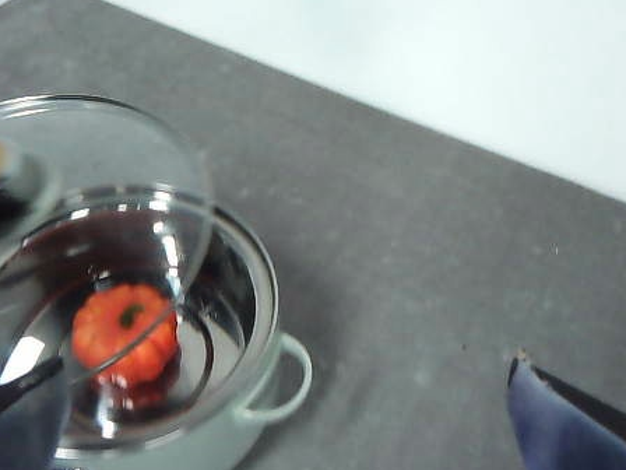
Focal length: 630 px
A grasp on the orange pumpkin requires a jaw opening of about 7.8 centimeters.
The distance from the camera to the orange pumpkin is 48.3 centimeters.
